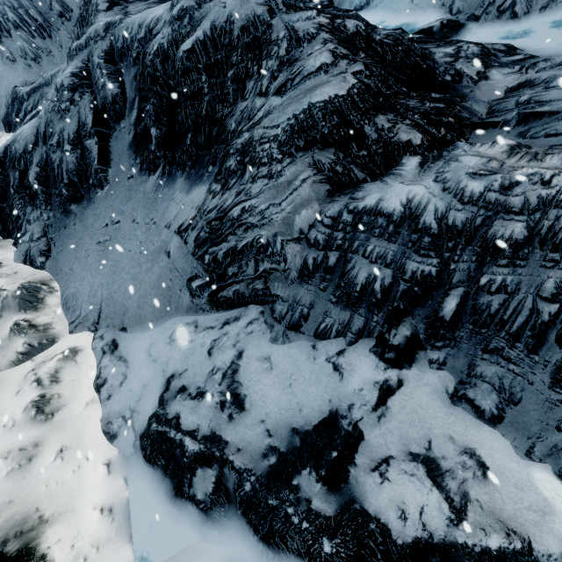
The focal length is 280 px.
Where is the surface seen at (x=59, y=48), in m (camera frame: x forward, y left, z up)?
(15.38, 12.13, 12.71)

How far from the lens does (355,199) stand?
358 centimetres

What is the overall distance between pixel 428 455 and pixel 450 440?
0.94ft

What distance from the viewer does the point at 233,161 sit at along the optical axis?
4.72 metres

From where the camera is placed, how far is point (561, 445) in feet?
8.17

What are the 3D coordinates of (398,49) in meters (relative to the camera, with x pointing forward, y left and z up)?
(4.57, -1.91, 3.77)

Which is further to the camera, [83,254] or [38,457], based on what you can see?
[83,254]

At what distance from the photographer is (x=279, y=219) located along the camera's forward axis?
13.1ft

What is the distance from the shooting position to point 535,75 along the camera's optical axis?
13.8 feet

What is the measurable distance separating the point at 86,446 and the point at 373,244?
4.98m

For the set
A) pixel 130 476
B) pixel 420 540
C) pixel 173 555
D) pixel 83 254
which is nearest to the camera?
pixel 420 540

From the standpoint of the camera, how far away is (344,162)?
4.08 m

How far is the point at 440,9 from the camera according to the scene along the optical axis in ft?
24.5

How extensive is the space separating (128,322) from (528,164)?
622 cm

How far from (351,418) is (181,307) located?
132 inches

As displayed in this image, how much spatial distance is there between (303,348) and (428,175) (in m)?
2.65

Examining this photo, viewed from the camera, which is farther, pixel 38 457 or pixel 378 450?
pixel 38 457

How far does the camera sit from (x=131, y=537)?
3459mm

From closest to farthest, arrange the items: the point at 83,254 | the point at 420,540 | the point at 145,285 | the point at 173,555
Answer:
the point at 420,540
the point at 173,555
the point at 145,285
the point at 83,254

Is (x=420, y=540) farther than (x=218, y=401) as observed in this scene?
No

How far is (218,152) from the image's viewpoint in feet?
16.6

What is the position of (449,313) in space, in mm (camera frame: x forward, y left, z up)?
(2971, -1778, -348)

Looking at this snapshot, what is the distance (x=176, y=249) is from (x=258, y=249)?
1.95m
